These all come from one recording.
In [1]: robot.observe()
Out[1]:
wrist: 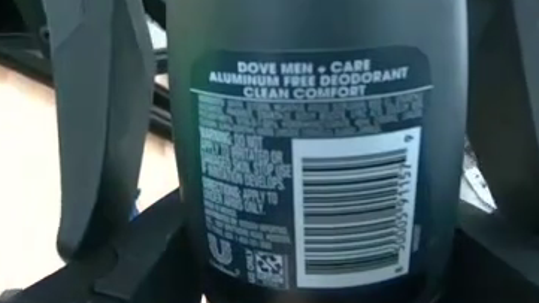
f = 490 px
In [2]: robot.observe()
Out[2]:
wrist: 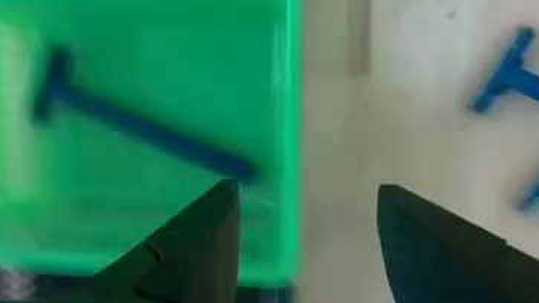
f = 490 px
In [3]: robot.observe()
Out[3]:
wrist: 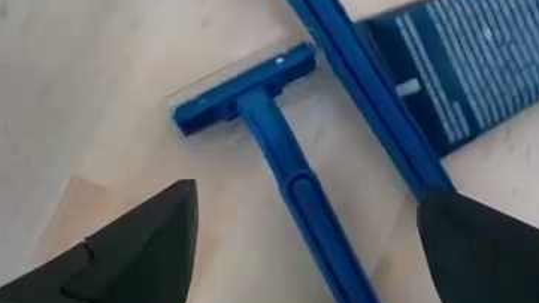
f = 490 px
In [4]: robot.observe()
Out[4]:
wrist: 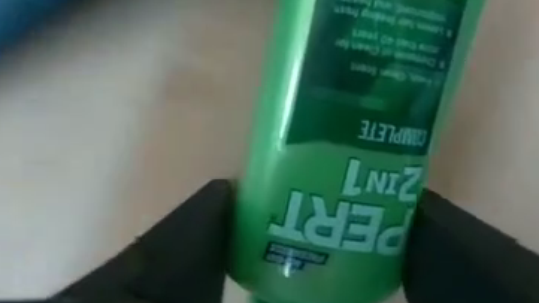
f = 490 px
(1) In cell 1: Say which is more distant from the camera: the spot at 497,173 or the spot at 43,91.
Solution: the spot at 43,91
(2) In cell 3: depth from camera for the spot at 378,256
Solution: 13.9 centimetres
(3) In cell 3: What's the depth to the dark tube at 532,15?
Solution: 12.6 centimetres
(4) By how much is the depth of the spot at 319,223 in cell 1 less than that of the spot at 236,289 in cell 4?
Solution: 4.5 centimetres
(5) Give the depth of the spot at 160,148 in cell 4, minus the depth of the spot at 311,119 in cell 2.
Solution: -12.0 centimetres
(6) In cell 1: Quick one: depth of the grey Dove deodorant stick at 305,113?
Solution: 6.1 centimetres
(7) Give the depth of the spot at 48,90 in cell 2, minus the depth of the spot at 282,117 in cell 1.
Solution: 16.6 centimetres
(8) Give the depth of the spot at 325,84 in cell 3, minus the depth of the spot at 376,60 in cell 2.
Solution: -8.0 centimetres
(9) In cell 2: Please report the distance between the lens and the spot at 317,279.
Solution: 23.4 centimetres
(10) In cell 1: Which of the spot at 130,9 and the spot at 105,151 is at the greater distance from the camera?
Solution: the spot at 130,9
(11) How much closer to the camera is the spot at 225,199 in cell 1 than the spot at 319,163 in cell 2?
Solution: 15.5 centimetres
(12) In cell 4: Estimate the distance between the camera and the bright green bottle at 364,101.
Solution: 7.7 centimetres
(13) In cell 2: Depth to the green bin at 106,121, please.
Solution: 22.6 centimetres
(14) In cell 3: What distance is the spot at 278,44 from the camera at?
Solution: 13.1 centimetres
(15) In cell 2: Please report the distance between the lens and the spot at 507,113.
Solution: 20.9 centimetres
